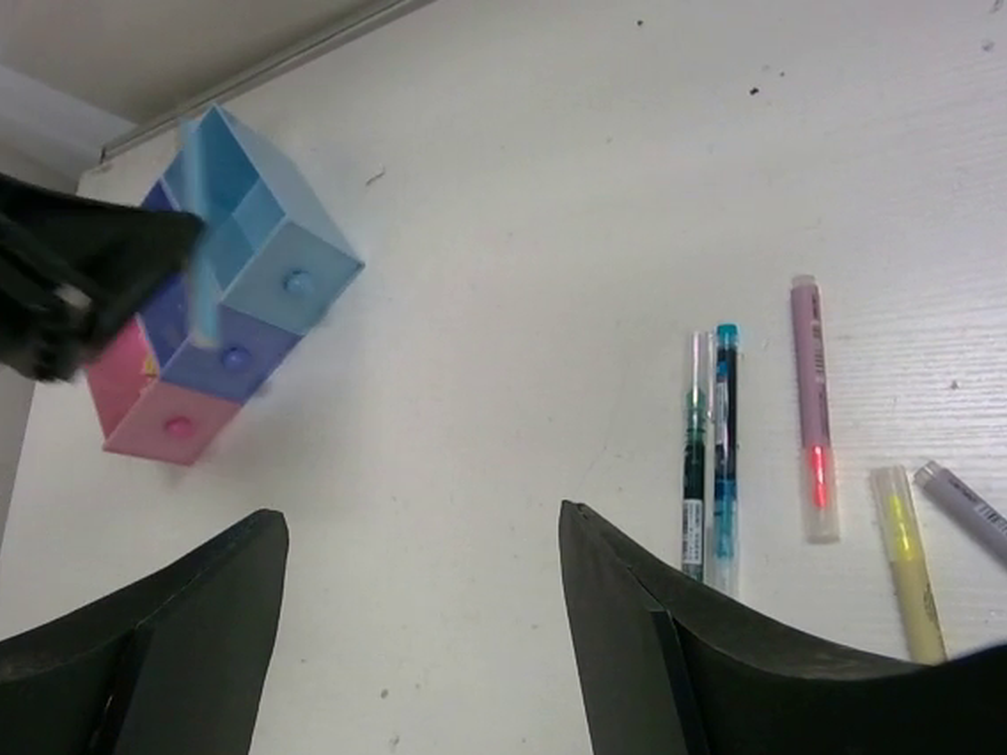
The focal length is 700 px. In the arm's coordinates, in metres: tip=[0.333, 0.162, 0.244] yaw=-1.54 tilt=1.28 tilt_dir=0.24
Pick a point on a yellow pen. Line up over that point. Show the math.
Yellow pen: at (890, 479)
Where the gripper would land: (712, 603)
Error right in the picture ≈ 0.080 m
Error up in the picture ≈ 0.044 m
Picture right, in the arm's axes = (cos(yaw), sin(yaw)) = (cos(-1.54), sin(-1.54)) = (0.031, -1.000)
Picture up, in the arm's axes = (-sin(yaw), cos(yaw)) = (1.000, 0.031)
Move = error right × picture right + error up × picture up = 0.080 × (0.031, -1.000) + 0.044 × (1.000, 0.031) = (0.046, -0.079) m
Target = tip + move = (0.333, 0.162) + (0.046, -0.079) = (0.379, 0.083) m
Distance to move = √(0.046² + (-0.079)²) = 0.091 m
Lined up already (within 0.02 m)? 0.091 ≥ 0.02, so no
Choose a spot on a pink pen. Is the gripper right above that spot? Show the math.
Pink pen: at (819, 497)
Where the gripper would land: (712, 603)
Error right in the picture ≈ 0.053 m
Error up in the picture ≈ 0.040 m
Picture right, in the arm's axes = (cos(yaw), sin(yaw)) = (cos(-1.54), sin(-1.54)) = (0.031, -1.000)
Picture up, in the arm's axes = (-sin(yaw), cos(yaw)) = (1.000, 0.031)
Move = error right × picture right + error up × picture up = 0.053 × (0.031, -1.000) + 0.040 × (1.000, 0.031) = (0.042, -0.052) m
Target = tip + move = (0.333, 0.162) + (0.042, -0.052) = (0.375, 0.110) m
Distance to move = √(0.042² + (-0.052)²) = 0.067 m
Lined up (within 0.02 m)? 0.067 ≥ 0.02, so no
